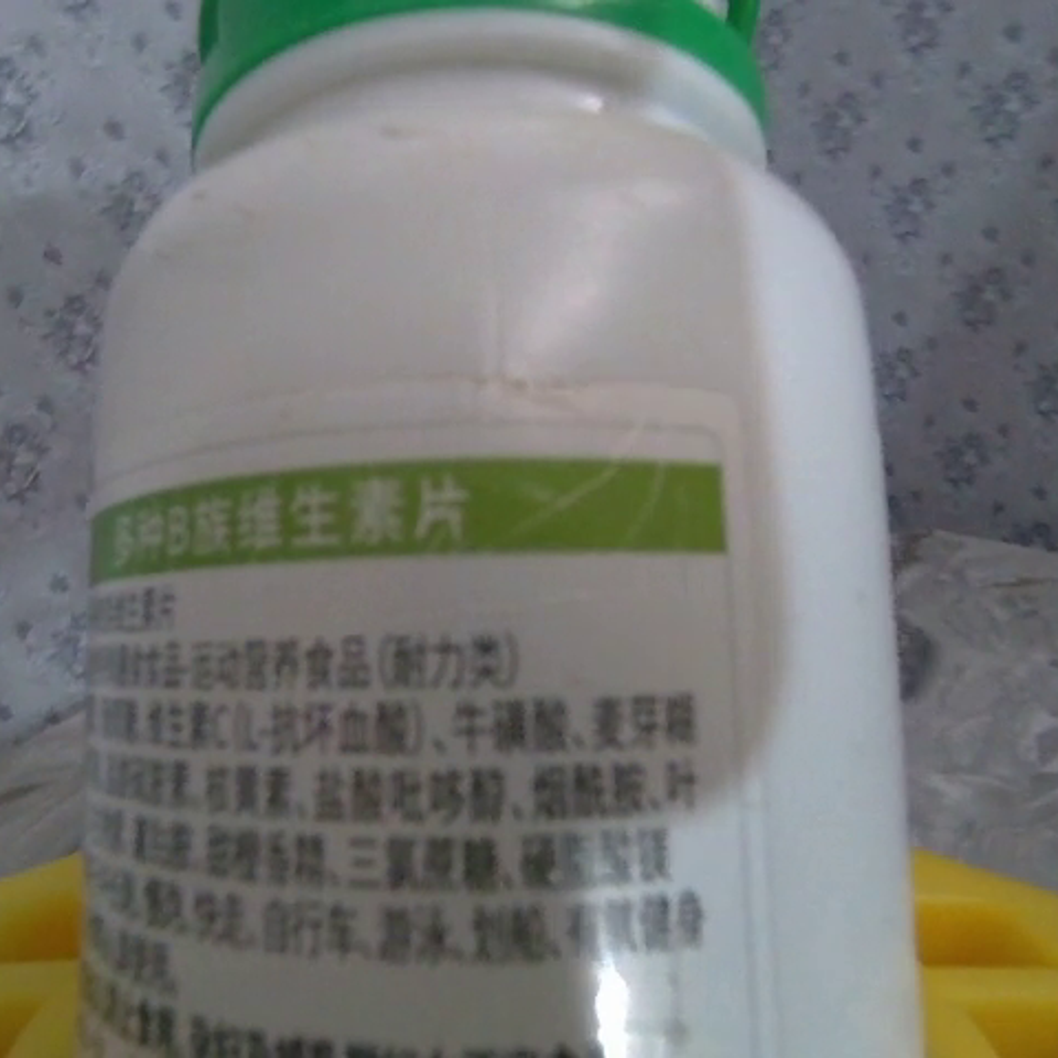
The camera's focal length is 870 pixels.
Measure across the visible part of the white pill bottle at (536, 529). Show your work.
Actual size ≈ 4.9 cm
Edge pixels: (91, 529), (887, 529)
Size in the image = 887 − 91 = 796 px
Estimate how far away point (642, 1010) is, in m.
0.04
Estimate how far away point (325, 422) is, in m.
0.04
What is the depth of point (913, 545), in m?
0.64
